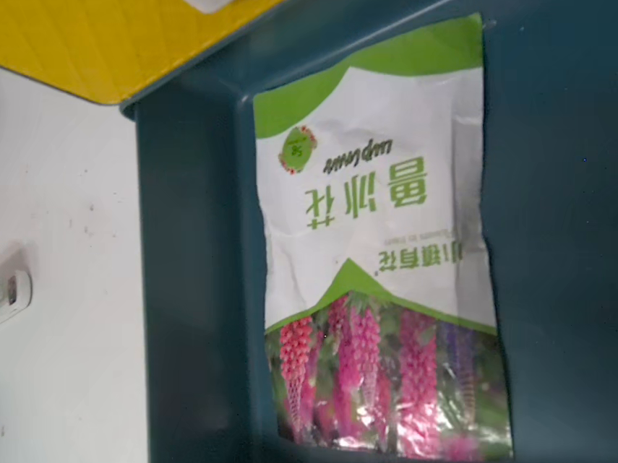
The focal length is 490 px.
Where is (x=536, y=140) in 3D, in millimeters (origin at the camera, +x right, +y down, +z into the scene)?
(75, -27, 166)

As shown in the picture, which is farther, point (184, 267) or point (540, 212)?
point (184, 267)

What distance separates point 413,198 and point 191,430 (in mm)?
123

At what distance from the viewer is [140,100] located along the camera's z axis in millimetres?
195

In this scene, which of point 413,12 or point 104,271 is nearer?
point 413,12

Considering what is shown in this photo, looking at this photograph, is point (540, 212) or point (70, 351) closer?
point (540, 212)

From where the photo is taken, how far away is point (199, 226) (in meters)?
0.21

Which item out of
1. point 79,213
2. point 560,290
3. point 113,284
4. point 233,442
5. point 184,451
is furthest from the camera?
point 79,213

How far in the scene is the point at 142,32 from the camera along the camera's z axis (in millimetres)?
148

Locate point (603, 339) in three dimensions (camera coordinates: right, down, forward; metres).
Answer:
(0.089, 0.031, 0.146)

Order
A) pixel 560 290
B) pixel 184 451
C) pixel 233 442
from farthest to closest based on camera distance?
pixel 233 442
pixel 184 451
pixel 560 290

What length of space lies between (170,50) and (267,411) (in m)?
0.14

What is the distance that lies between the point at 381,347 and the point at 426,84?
0.09m

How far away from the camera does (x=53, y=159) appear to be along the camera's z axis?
14.69 inches

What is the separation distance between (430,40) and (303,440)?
15.7 cm

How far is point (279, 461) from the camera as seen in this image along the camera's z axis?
0.683 feet

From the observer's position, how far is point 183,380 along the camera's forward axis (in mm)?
192

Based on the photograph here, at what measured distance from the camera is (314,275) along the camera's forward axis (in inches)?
8.34

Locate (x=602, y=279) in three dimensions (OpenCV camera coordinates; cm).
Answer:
(8.9, 1.4, 14.9)

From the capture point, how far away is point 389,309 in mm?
184

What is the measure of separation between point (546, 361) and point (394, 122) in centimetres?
9.7

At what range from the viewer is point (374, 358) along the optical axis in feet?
0.61

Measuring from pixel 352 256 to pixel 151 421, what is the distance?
99mm
